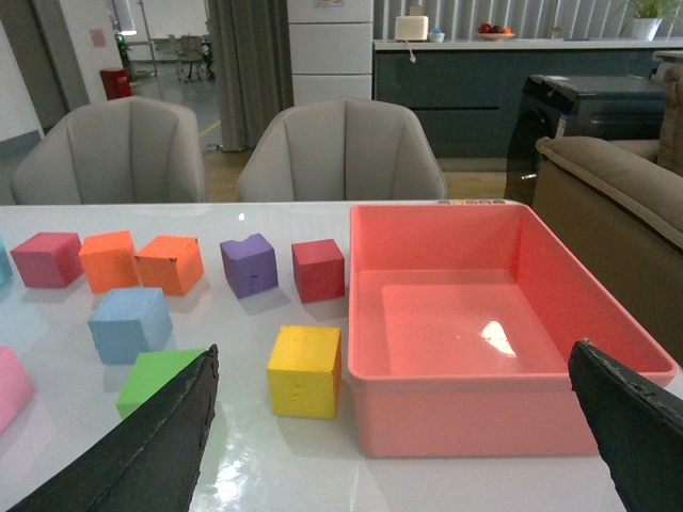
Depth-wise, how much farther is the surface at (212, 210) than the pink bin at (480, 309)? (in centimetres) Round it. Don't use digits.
thirty centimetres

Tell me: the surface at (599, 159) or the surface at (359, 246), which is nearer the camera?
the surface at (359, 246)

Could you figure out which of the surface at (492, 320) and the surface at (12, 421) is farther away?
the surface at (492, 320)

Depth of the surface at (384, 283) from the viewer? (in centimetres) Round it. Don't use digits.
sixty centimetres

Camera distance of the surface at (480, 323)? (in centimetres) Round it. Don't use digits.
fifty-two centimetres

